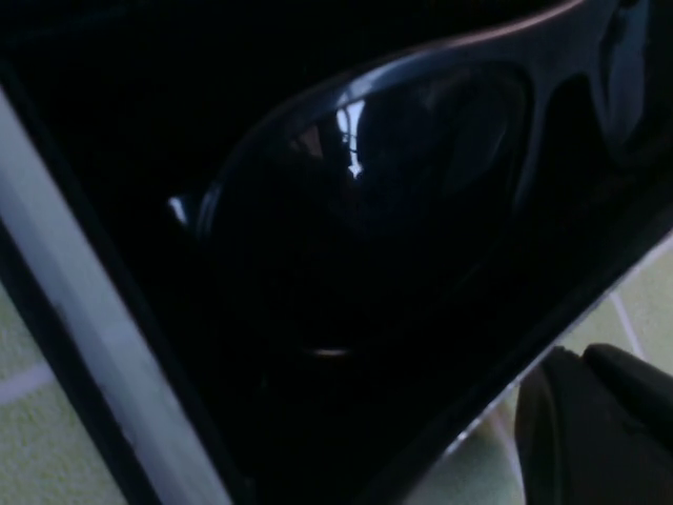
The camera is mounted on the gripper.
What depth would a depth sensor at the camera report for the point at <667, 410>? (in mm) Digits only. 88
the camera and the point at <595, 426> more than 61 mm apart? yep
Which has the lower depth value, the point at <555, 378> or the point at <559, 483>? point at <559, 483>
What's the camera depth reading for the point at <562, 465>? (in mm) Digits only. 77
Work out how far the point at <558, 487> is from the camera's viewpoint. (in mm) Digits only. 74
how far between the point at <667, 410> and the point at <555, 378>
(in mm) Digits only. 16
